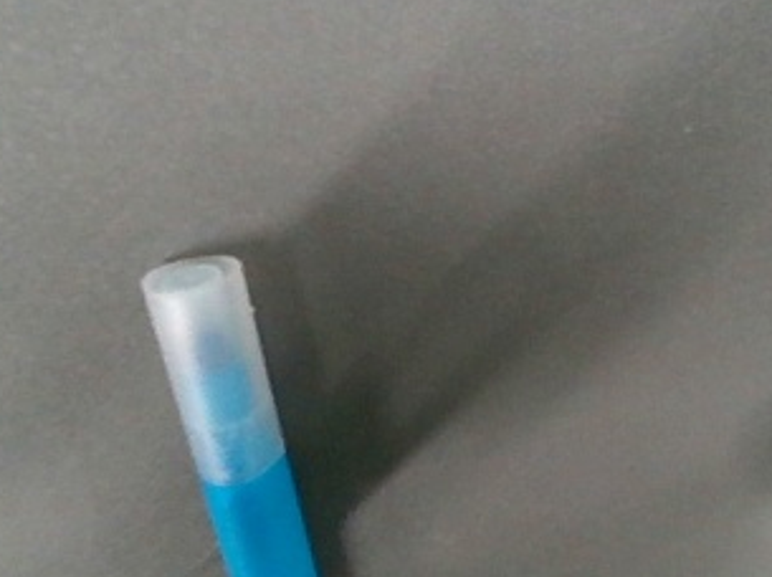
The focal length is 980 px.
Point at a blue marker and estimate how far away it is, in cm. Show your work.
Pixel: (261, 563)
Edges: (227, 564), (311, 543)
Apparent size = √((311 − 227)² + (564 − 543)²) = 87 px
Actual size ≈ 1.5 cm
Depth = focal length × actual size / apparent size = 980 × 1.5 / 87 = 16.9 cm
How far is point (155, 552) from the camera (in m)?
0.180
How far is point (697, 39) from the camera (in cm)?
15.2
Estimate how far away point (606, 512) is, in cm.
18.9
